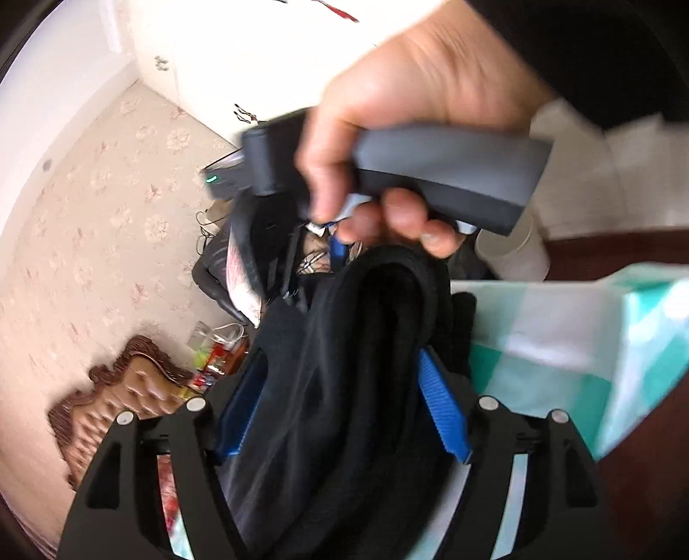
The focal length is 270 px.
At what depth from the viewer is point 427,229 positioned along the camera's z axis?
4.03 inches

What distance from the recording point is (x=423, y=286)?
0.11 meters

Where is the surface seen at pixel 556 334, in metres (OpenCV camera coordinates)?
(0.122, 0.031, 0.115)

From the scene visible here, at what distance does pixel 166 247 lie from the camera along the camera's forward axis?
4.028 feet

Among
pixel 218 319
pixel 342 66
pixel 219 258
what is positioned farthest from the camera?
pixel 218 319

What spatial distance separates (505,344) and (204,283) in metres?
1.26

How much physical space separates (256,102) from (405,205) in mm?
1185

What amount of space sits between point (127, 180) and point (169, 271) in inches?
25.66

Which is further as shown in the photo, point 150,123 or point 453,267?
point 150,123

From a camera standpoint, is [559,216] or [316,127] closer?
[316,127]

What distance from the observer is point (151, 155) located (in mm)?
1164

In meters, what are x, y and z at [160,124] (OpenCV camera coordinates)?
(-1.163, -0.997, 1.171)

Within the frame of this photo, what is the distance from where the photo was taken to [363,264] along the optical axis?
0.374 feet

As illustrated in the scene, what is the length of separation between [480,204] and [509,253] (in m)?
0.73

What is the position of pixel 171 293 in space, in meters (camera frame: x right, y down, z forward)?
(-0.948, 0.069, 1.236)

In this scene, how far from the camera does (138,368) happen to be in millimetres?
1064

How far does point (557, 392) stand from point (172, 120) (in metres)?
1.96

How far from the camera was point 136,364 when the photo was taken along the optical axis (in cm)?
106.1

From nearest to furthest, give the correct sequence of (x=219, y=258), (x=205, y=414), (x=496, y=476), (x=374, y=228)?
(x=496, y=476) → (x=205, y=414) → (x=374, y=228) → (x=219, y=258)

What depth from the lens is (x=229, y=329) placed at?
1.20 metres

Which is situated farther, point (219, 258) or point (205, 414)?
point (219, 258)

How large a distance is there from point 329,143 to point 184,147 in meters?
1.69

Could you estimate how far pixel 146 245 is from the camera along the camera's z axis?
1.18 meters
